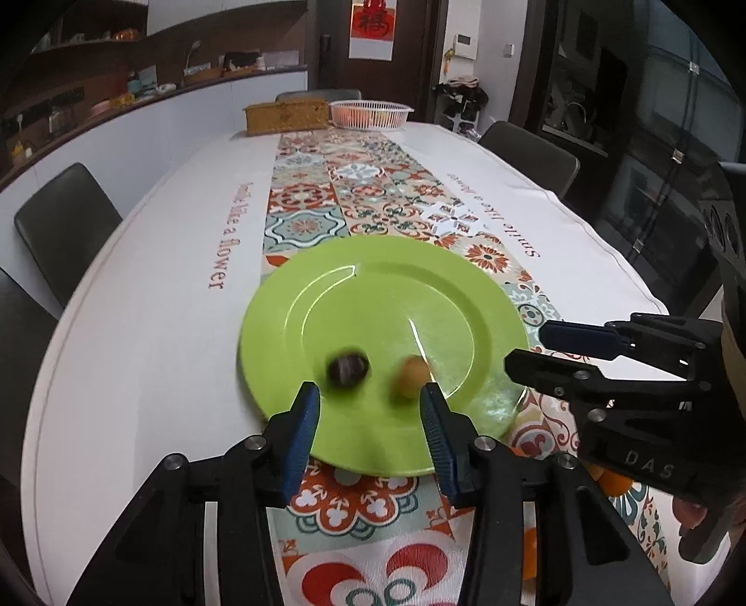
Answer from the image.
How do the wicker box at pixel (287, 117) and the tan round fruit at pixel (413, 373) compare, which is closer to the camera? the tan round fruit
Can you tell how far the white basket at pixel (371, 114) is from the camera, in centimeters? ~70.4 cm
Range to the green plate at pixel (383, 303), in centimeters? ~23.9 cm
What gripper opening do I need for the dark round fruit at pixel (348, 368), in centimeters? ~2.7 cm
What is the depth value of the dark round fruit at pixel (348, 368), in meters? ~0.174 m
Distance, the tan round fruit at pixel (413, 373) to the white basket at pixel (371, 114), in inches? ~32.6 in
